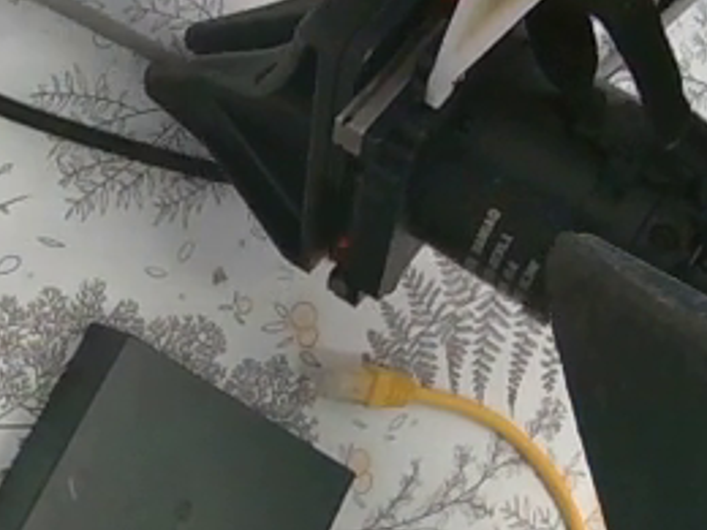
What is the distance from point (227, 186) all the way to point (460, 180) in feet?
0.41

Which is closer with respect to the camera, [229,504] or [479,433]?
[229,504]

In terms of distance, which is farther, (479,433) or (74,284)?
(479,433)

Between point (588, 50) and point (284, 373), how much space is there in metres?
0.17

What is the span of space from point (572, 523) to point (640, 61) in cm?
27.7

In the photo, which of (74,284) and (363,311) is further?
(363,311)

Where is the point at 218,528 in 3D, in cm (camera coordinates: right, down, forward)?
(-4.1, 7.8, 33.0)

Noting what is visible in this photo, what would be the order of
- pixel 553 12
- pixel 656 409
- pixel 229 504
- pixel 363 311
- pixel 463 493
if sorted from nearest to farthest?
pixel 656 409, pixel 553 12, pixel 229 504, pixel 363 311, pixel 463 493

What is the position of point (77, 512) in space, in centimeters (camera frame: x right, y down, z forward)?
(-7.7, 6.8, 30.0)

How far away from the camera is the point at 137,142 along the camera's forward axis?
0.32m

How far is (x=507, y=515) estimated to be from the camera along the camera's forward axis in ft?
1.46

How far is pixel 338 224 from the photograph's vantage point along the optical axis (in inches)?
10.86

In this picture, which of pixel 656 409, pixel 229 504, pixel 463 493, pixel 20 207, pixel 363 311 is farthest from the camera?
pixel 463 493

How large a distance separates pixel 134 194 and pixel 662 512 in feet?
0.78

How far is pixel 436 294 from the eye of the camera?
1.354 ft

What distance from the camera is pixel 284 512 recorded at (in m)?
0.35

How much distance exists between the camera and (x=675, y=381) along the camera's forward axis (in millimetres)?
113

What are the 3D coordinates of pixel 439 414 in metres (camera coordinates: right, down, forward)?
(0.031, 0.055, 0.419)

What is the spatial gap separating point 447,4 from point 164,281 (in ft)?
0.49

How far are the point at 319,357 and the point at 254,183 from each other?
93 mm

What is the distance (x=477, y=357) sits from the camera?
0.43 meters

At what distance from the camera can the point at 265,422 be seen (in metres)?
0.34

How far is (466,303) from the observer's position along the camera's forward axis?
1.386 ft
